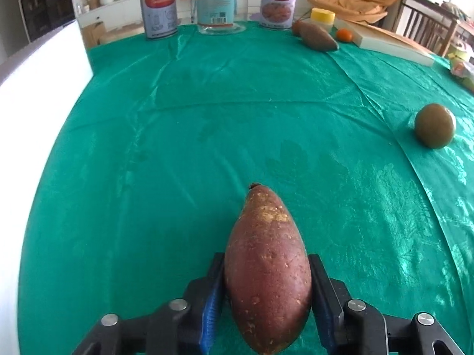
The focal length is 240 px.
What's the depth of the green tablecloth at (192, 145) in this frame?
17.7 centimeters.
How wide must the gripper open to fit around the reddish-brown sweet potato?
3.8 centimeters.
Say which is nearer to the lens: the reddish-brown sweet potato or the yellow-lidded tub.
The reddish-brown sweet potato.
